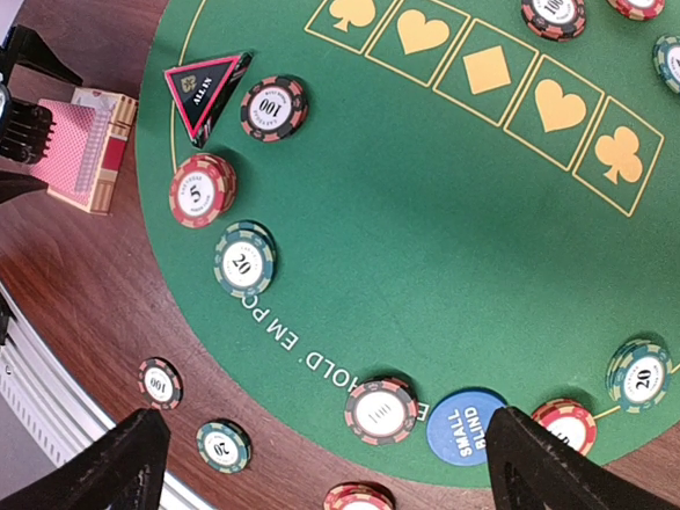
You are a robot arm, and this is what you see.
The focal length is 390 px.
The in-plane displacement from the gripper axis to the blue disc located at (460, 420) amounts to 7 centimetres to the right and 9 centimetres down.
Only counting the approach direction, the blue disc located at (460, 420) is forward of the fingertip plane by 7 centimetres.
